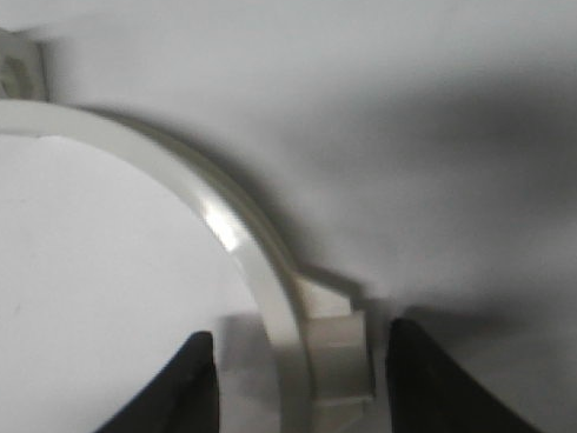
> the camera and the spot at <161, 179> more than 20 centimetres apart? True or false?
False.
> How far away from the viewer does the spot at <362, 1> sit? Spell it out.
Twelve centimetres.
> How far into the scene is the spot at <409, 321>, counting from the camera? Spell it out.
Eleven centimetres.
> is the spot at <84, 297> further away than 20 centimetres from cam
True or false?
False.
